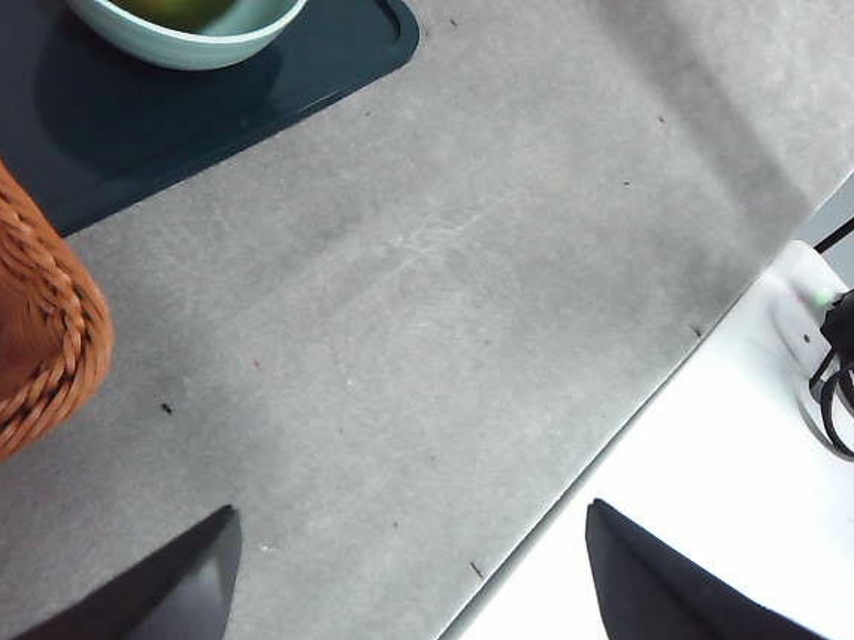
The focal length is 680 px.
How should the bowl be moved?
Grip it gently and keep it level so that what's inside doesn't fall out.
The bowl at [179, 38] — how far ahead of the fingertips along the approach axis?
19.7 centimeters.
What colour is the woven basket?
Orange-brown
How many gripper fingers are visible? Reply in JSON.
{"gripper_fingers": 2}
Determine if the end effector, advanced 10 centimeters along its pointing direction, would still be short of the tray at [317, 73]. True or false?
True.
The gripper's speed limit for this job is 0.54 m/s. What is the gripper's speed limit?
The gripper's speed limit is 0.54 m/s.
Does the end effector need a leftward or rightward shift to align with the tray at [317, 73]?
Left.
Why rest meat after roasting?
Resting lets the juices settle back into the meat so fewer run out when it is cut.
